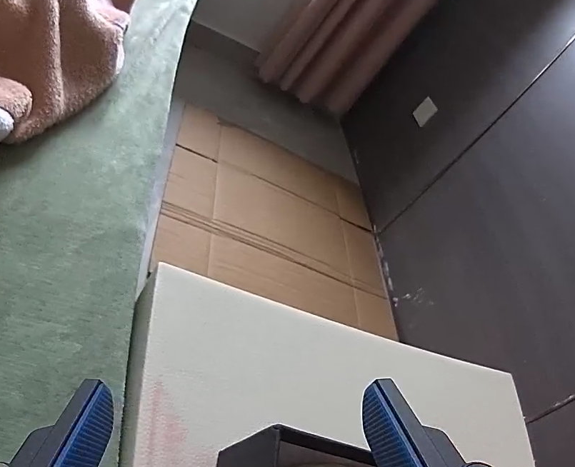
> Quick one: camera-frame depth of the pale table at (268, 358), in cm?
28.7 cm
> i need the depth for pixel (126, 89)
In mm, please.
394 mm
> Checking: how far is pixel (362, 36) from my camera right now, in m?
1.499 m
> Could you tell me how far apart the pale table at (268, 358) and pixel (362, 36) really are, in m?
1.489 m
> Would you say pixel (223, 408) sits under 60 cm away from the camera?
yes
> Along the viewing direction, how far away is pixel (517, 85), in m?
1.058 m
